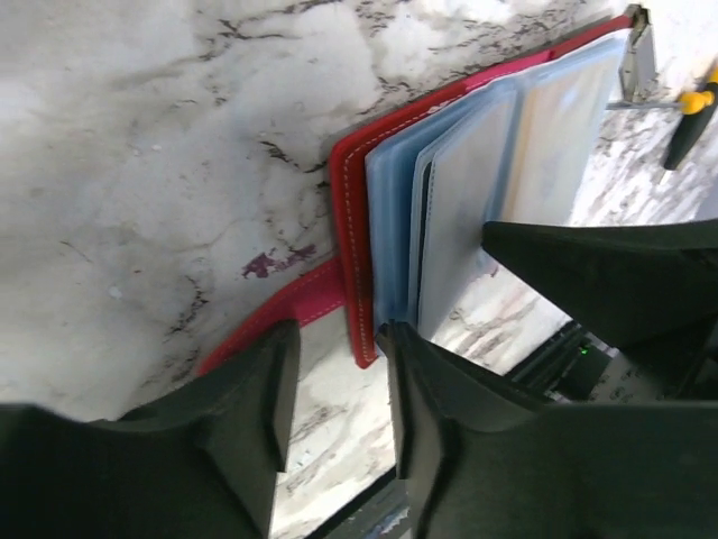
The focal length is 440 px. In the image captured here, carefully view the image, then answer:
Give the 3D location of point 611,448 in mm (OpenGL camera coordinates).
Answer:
(18, -13, -32)

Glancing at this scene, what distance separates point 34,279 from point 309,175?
7.0cm

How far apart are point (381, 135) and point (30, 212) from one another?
0.089m

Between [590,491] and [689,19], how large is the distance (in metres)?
0.309

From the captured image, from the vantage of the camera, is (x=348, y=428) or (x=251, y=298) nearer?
(x=251, y=298)

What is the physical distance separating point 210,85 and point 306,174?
0.121 feet

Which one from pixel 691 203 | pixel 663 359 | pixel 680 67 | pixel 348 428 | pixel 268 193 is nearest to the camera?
pixel 268 193

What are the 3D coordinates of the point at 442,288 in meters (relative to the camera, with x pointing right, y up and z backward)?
(0.034, -0.005, -0.188)

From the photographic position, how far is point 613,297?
16.9cm

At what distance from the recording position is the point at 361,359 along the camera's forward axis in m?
0.190

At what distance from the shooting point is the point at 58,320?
10.0 centimetres

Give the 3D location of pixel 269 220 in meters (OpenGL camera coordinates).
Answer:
(-0.026, 0.015, -0.125)

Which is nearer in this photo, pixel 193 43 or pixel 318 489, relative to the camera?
pixel 193 43

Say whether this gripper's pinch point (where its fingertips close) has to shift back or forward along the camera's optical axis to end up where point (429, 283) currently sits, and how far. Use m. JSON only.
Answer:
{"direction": "forward", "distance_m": 0.025}

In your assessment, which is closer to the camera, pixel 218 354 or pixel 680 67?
pixel 218 354

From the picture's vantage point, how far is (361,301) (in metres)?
0.166

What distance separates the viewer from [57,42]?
2.97 inches

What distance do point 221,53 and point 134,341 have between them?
76 millimetres

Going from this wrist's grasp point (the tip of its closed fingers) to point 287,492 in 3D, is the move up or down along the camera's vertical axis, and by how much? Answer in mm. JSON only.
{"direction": "down", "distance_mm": 90}

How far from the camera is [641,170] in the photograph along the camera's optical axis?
1.055ft

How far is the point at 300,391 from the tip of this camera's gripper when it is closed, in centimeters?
4.6

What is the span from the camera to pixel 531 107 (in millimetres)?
165

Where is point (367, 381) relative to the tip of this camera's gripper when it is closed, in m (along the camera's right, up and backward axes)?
(0.009, -0.032, -0.063)

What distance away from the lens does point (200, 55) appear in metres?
0.091

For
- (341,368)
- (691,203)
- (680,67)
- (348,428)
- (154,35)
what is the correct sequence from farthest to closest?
(691,203) > (680,67) > (348,428) > (341,368) > (154,35)

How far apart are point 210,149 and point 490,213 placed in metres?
0.129

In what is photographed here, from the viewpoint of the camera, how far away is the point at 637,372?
16.5 centimetres
